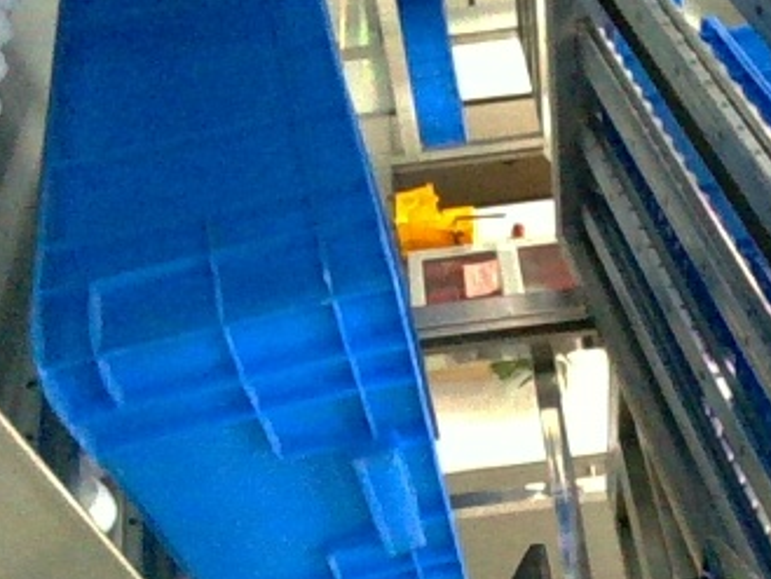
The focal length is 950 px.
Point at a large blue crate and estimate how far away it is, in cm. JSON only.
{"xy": [228, 350], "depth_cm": 39.8}
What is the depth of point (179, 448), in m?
0.439
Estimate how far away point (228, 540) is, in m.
0.495
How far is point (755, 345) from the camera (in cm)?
92.9
